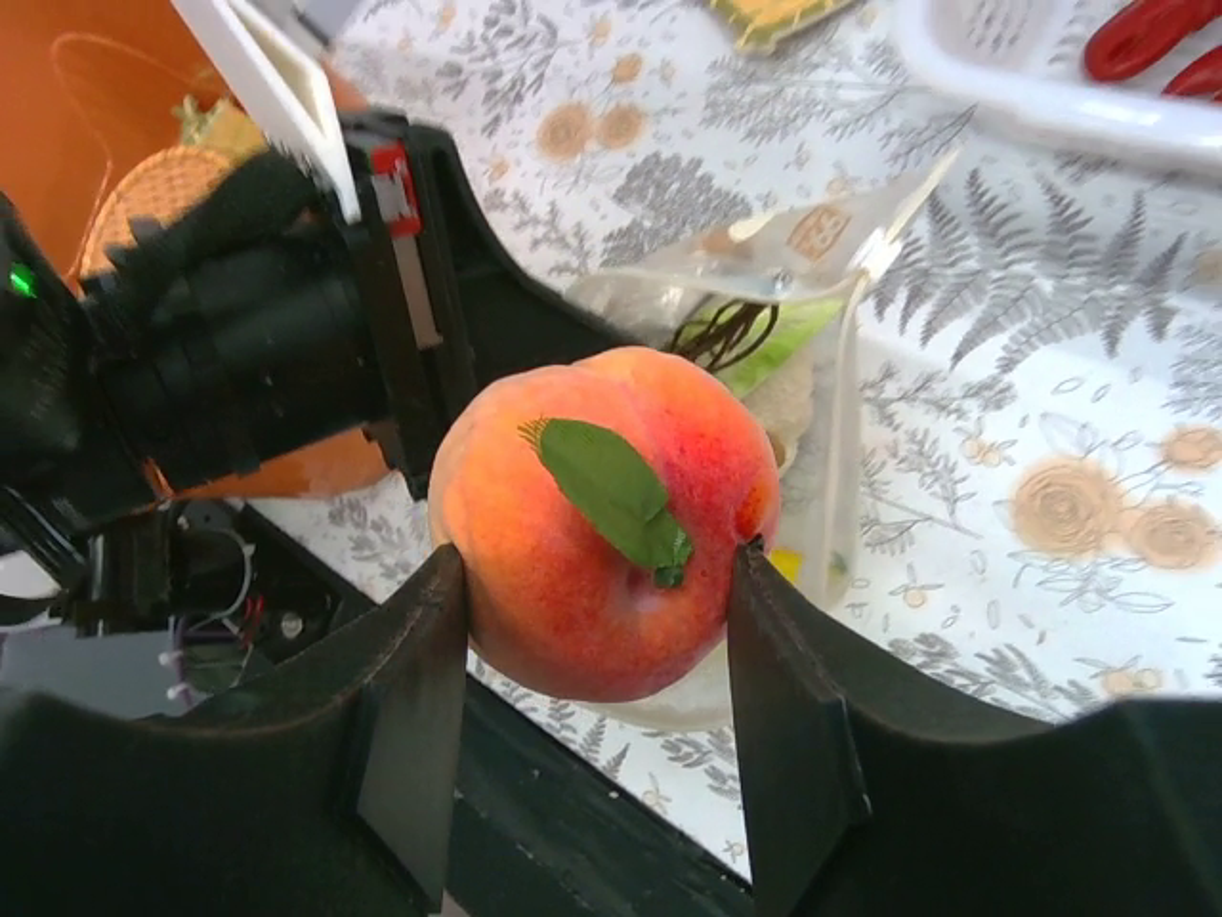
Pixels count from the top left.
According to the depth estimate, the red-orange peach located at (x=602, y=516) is 5 inches from the camera.
